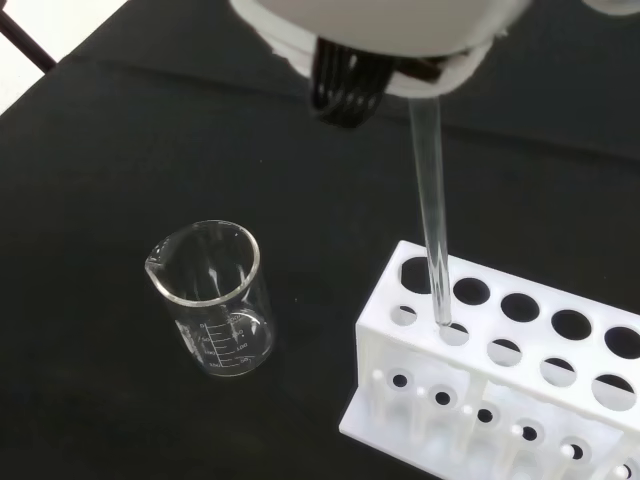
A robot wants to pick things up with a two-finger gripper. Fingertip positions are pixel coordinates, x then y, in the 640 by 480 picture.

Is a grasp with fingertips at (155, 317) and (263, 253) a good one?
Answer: Yes

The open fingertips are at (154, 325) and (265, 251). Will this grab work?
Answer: Yes

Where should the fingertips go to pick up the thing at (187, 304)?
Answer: [[144, 310], [276, 266]]

